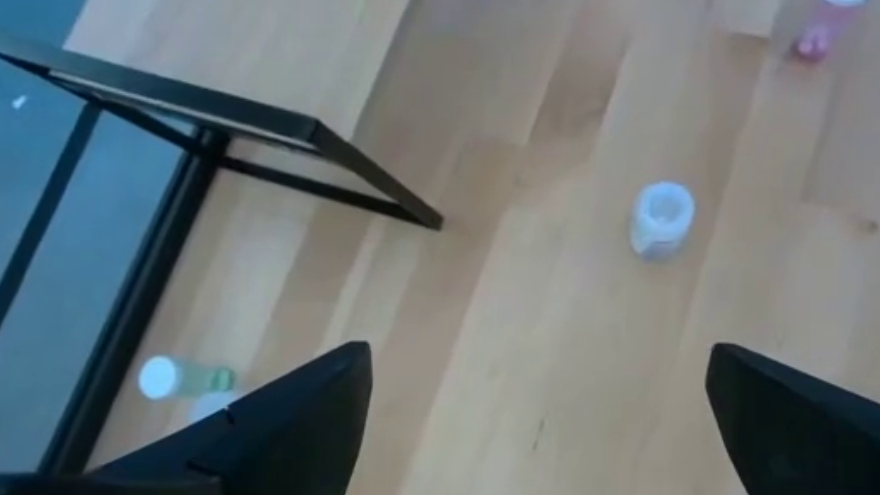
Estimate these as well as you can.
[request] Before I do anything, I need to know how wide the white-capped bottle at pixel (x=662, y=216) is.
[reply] 0.033 m
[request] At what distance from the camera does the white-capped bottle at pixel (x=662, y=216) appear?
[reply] 0.326 m
